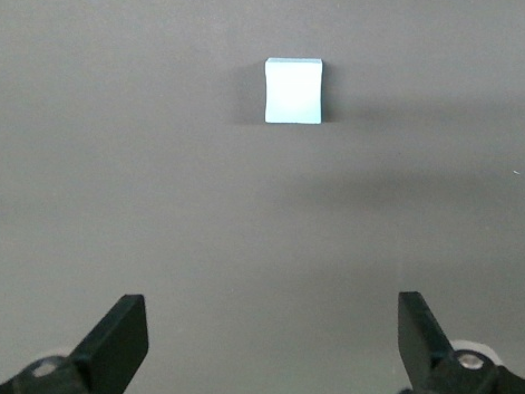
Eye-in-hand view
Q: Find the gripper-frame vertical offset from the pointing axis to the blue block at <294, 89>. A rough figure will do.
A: 4 in up.
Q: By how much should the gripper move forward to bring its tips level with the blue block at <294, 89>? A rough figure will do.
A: 11 in.
